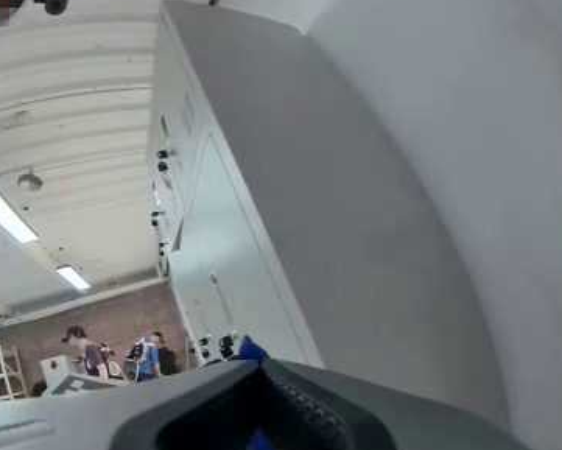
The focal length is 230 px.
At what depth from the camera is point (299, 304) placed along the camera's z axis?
0.715 feet

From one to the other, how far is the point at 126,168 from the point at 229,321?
2.425 metres

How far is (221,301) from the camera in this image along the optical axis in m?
0.433

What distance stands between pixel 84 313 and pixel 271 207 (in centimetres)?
543.7

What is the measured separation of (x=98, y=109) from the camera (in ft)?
4.740

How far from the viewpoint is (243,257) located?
0.301m

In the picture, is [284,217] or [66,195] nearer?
[284,217]

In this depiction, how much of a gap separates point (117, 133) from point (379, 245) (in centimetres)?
226.2

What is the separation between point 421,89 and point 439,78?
1.78 inches

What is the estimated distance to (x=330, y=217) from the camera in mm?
291

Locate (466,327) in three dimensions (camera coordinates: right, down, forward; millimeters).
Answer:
(340, 177, 345)

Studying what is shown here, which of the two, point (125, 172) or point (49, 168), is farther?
point (125, 172)

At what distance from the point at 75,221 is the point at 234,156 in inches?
126.04

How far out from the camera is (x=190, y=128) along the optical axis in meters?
0.379

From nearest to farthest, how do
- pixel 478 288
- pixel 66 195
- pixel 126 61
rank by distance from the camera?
pixel 478 288
pixel 126 61
pixel 66 195

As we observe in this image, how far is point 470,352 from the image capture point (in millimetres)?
326

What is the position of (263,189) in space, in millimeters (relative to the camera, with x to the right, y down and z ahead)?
(-19, -41, 264)

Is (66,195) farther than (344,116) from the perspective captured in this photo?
Yes

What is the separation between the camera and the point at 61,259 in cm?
270.9

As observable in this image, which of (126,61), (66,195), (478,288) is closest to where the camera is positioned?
(478,288)

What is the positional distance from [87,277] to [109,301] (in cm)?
68.5

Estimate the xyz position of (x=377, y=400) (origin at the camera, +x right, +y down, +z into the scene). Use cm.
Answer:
(3.3, 5.7, 6.3)

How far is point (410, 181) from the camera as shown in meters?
0.459
